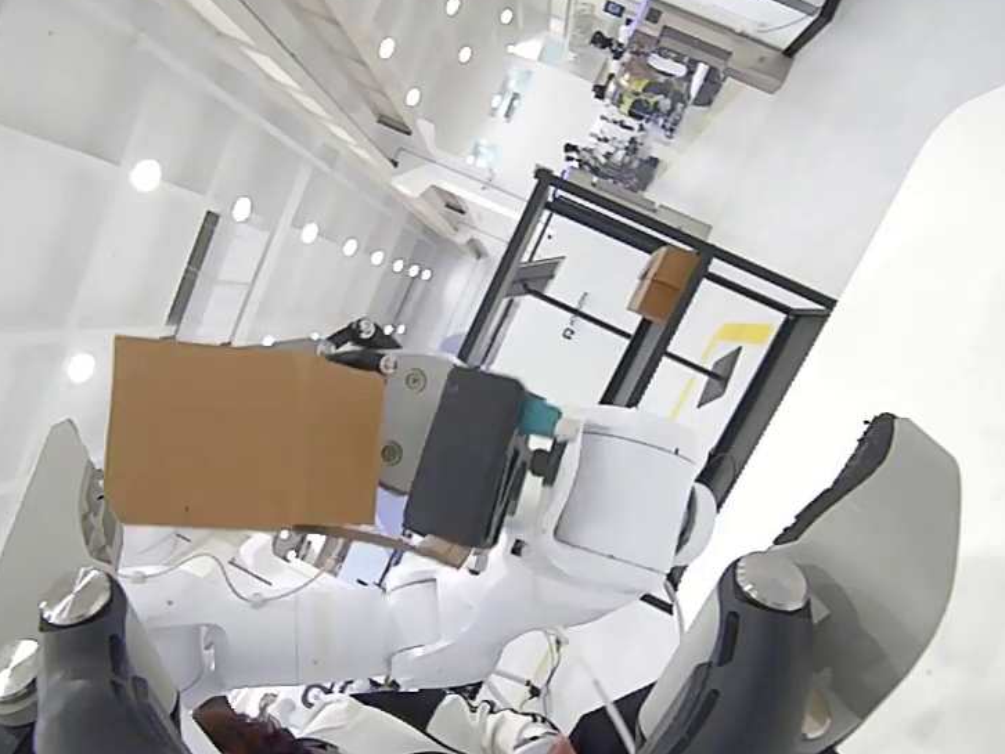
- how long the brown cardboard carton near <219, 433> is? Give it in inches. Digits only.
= 4.4
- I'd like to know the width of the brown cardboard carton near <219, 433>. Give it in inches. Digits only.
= 3.0
